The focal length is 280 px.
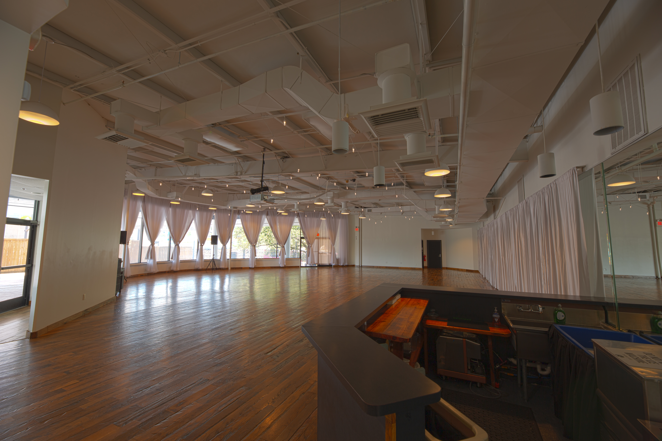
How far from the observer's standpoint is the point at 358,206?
17.4m

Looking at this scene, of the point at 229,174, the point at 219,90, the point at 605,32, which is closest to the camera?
the point at 605,32

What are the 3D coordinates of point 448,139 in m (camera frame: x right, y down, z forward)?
(2.97, -2.07, 7.16)

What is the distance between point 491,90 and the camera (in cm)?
279

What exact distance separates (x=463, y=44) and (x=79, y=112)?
7.17 metres

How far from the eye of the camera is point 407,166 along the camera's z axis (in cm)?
416

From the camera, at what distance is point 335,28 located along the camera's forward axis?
3.56m

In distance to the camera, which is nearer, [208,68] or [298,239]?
[208,68]

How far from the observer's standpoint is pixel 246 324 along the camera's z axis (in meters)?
5.62

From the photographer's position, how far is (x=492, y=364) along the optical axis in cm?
343

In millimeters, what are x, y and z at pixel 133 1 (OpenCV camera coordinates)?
(-2266, -2516, 3250)

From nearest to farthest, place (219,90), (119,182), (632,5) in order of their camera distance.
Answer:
(632,5) → (219,90) → (119,182)

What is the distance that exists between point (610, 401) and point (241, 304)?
23.3ft

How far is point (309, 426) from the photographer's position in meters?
2.54

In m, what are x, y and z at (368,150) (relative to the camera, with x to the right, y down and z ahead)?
(1.06, -1.97, 7.95)

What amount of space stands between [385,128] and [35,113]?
391 cm

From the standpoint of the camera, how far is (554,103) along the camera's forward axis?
461 centimetres

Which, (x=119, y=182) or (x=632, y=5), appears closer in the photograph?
(x=632, y=5)

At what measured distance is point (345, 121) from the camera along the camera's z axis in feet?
11.7

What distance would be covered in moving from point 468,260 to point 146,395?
1838cm

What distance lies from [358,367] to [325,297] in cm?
712

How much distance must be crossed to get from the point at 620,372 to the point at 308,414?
2415mm

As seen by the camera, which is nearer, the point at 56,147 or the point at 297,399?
the point at 297,399
